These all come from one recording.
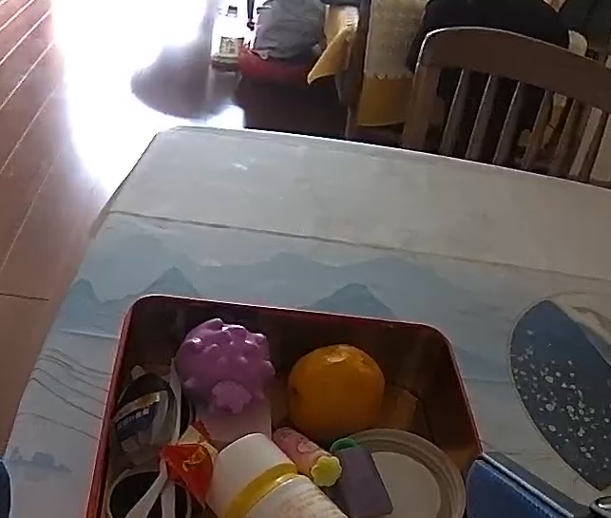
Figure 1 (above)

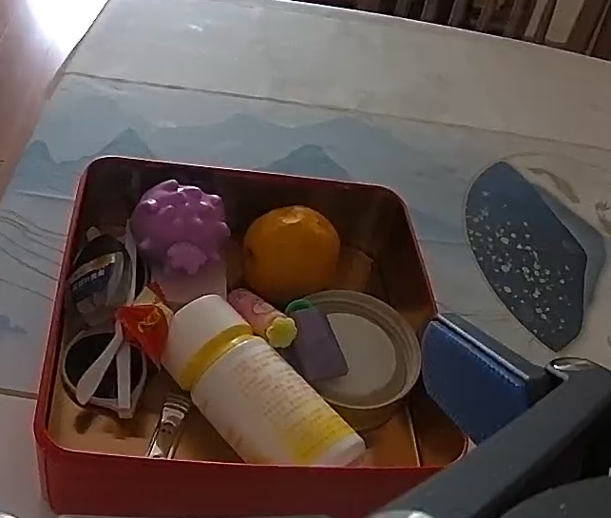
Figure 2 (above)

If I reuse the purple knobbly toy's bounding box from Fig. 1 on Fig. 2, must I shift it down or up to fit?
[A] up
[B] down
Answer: [A]
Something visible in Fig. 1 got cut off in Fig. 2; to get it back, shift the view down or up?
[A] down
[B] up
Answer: [B]
